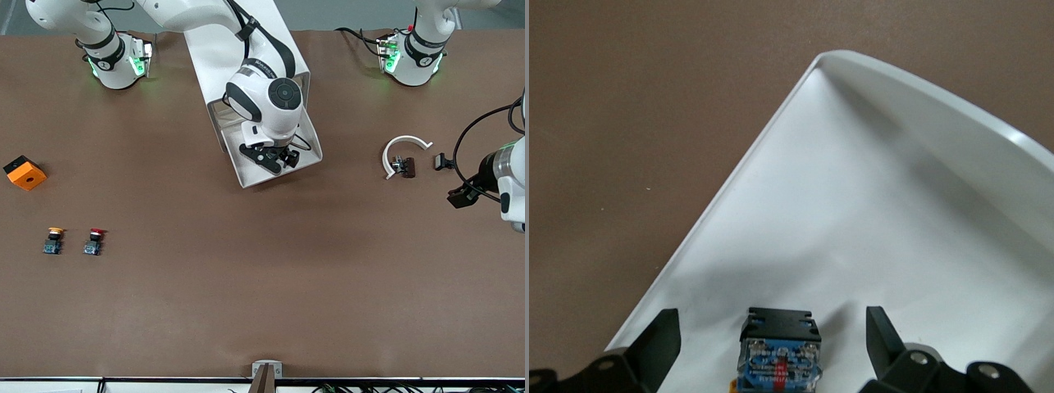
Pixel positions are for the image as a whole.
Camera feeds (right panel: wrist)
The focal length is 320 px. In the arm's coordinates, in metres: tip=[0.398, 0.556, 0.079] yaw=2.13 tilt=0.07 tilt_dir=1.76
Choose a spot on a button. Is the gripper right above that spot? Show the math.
Button: pixel (779, 348)
Going straight down, the gripper lands at: (772, 313)
Offset right in the image ≈ 0.003 m
Offset up in the image ≈ -0.003 m
Image right, in the arm's axes = (cos(yaw), sin(yaw)) = (cos(2.13), sin(2.13)) = (-0.531, 0.848)
Image up, in the arm's axes = (-sin(yaw), cos(yaw)) = (-0.848, -0.531)
Move = offset right × image right + offset up × image up = 0.003 × (-0.531, 0.848) + (-0.003) × (-0.848, -0.531) = (0.001, 0.004) m
New position = tip + move = (0.398, 0.556) + (0.001, 0.004) = (0.399, 0.560) m
Length of the move = √(0.001² + 0.004²) = 0.004 m
Lined up (within 0.02 m)? 0.004 < 0.02, so yes
